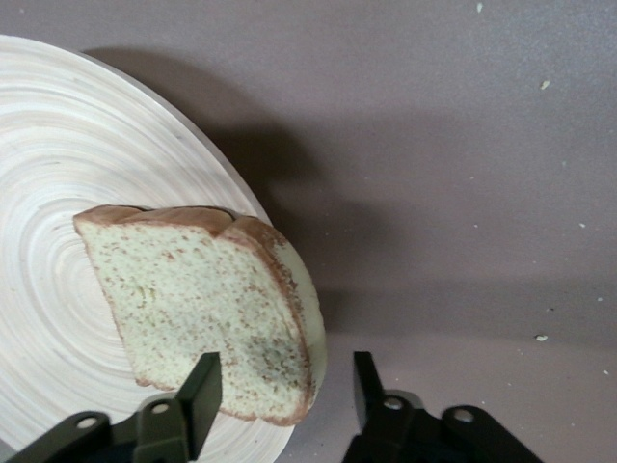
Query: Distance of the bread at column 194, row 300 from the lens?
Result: I'd estimate 18.1cm.
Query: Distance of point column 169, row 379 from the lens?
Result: I'd estimate 21.3cm.
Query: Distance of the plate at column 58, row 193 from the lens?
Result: I'd estimate 21.9cm.
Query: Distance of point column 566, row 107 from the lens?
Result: I'd estimate 15.1cm.
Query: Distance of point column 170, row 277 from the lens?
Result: I'd estimate 18.3cm.
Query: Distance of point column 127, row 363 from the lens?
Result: I'd estimate 25.2cm.
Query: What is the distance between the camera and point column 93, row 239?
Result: It's roughly 20.0cm from the lens.
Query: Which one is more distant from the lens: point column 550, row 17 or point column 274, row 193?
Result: That would be point column 274, row 193.
